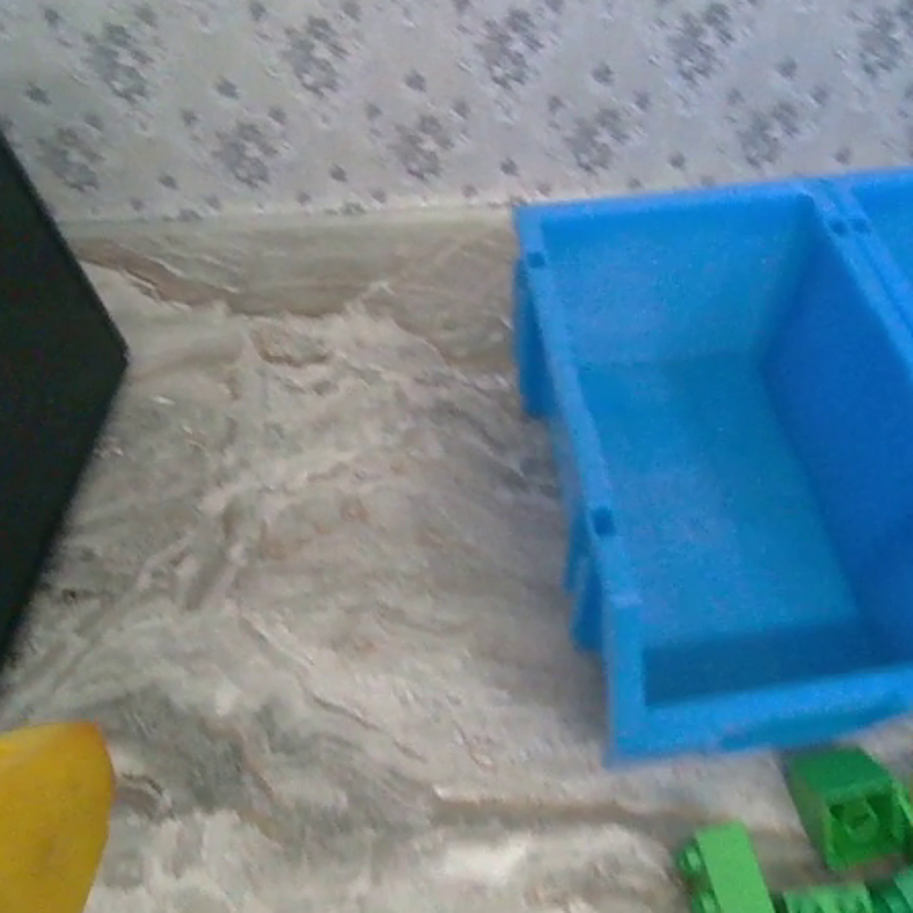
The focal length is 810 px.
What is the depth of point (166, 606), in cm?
38.8
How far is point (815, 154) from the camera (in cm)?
55.1
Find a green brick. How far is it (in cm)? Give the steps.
Location: (717, 864)
Edges: (691, 909), (765, 883)
Size in the image = sqrt((765 - 691)^2 + (909 - 883)^2) = 78 px
Actual size ≈ 3.0 cm
Depth = focal length * actual size / size in the image = 810 * 3.0 / 78 = 31.2 cm
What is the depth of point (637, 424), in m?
0.441
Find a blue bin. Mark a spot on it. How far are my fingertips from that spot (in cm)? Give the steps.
Where the fingertips would meet: pixel (508, 764), depth ≈ 9.3 cm
Blue bin: pixel (803, 563), depth ≈ 39.3 cm
Forward = object depth - fingertip depth = 39.3 - 9.3 = 30.0 cm
Right of the fingertips ≈ 14.9 cm
Down from the fingertips ≈ 1.5 cm
Distance = sqrt(forward^2 + right^2 + down^2) = sqrt(30.0^2 + 14.9^2 + 1.5^2) = 33.5 cm
